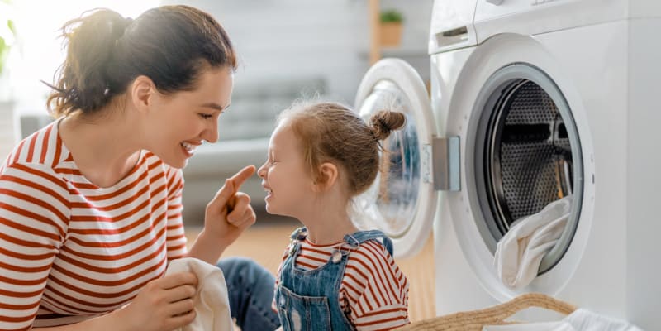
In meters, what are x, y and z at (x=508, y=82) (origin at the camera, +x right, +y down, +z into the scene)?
(0.34, -0.16, 1.23)

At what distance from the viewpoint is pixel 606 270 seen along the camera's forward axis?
3.11 ft

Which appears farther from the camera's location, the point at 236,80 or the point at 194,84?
the point at 236,80

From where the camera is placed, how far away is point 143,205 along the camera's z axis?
1162 mm

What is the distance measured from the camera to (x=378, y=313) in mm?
1037

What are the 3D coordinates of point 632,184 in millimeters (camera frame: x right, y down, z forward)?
(421, 27, 909)

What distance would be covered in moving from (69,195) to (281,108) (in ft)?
9.53

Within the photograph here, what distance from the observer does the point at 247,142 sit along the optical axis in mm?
3447

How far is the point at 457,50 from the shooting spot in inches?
52.5

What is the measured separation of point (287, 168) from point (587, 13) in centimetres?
55

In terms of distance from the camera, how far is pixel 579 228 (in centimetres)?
102

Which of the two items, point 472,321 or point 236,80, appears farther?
point 236,80

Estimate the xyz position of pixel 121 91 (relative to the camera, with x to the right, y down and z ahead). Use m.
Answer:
(-0.34, -0.12, 1.07)

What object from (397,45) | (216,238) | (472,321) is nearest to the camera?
(472,321)

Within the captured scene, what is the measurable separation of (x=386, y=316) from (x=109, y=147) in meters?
0.53

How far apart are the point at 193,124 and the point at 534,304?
61 cm

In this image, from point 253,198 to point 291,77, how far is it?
40.3 inches

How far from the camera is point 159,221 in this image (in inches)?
48.5

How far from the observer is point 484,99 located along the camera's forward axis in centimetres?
129

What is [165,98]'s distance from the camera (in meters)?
1.04

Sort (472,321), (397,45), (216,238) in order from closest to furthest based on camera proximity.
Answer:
(472,321)
(216,238)
(397,45)

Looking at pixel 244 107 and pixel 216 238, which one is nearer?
pixel 216 238

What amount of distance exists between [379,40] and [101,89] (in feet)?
9.61
